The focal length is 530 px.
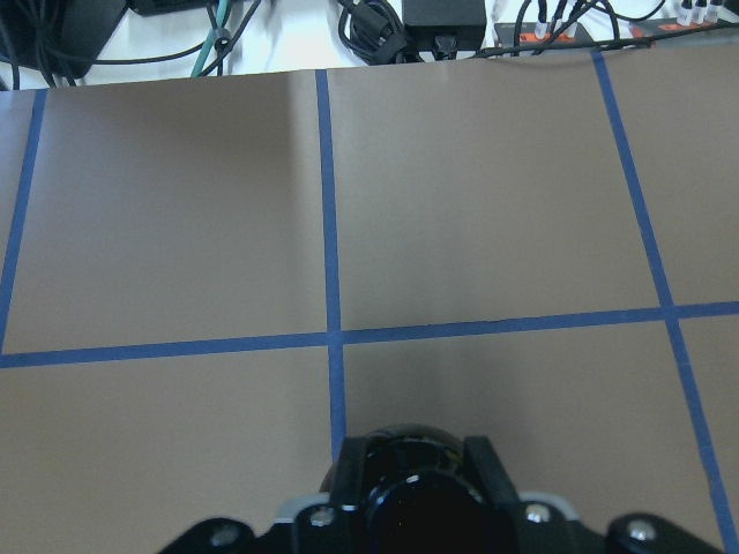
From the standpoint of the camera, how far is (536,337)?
0.38 m

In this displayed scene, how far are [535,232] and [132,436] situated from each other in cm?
32.0

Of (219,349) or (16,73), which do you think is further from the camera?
(16,73)

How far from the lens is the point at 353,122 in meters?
0.44

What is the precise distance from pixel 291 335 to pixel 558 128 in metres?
0.27

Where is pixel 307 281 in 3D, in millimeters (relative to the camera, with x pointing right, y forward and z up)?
(-49, 393, -4)

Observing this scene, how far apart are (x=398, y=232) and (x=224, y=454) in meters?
0.20

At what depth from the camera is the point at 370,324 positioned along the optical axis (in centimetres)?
38.1

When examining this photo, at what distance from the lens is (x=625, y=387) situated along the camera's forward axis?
365 mm

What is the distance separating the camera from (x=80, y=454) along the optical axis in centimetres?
35.0

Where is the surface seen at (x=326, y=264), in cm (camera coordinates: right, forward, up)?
(-3.6, 39.8, 0.8)

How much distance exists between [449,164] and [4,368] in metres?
0.36

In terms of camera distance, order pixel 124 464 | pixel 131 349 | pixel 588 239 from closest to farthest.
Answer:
1. pixel 124 464
2. pixel 131 349
3. pixel 588 239

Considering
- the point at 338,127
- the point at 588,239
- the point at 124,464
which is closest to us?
the point at 124,464

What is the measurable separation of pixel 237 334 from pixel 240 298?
27mm

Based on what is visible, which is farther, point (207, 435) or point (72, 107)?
point (72, 107)

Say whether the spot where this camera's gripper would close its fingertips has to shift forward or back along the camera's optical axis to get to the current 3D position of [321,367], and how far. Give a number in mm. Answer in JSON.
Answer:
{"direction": "forward", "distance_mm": 210}

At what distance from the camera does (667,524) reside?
4.15 inches

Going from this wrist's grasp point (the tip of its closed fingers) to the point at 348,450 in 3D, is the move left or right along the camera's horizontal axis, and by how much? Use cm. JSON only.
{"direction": "left", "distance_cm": 1.9}

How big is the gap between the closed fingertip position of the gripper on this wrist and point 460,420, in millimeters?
205

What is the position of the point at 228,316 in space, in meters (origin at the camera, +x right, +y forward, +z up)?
(-0.105, 0.384, -0.029)

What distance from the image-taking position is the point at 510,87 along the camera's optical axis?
454 mm

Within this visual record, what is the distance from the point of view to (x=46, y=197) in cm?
41.9

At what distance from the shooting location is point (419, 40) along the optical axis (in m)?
0.54

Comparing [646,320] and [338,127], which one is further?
[338,127]

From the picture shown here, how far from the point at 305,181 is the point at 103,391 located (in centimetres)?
21.0

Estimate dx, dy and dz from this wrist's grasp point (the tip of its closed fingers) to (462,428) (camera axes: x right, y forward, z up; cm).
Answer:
(4.6, 19.4, -4.3)
